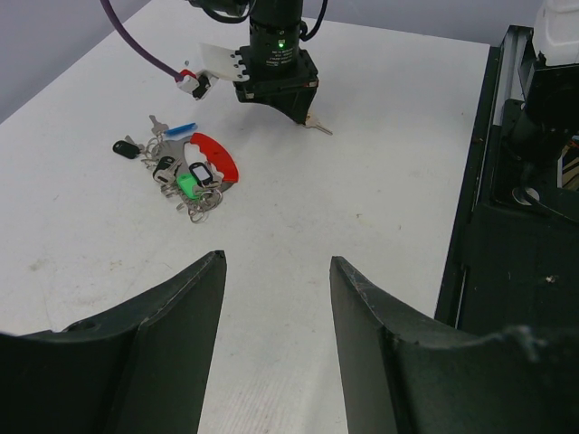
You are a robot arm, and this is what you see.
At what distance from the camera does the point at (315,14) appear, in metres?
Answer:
About 0.726 metres.
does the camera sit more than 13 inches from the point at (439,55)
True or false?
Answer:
True.
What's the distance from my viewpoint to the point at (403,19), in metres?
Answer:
About 0.677 metres.
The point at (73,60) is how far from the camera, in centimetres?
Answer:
About 67.4 centimetres.
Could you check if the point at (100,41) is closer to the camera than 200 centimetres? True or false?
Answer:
True.
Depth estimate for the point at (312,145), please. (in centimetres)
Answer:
About 49.9 centimetres.
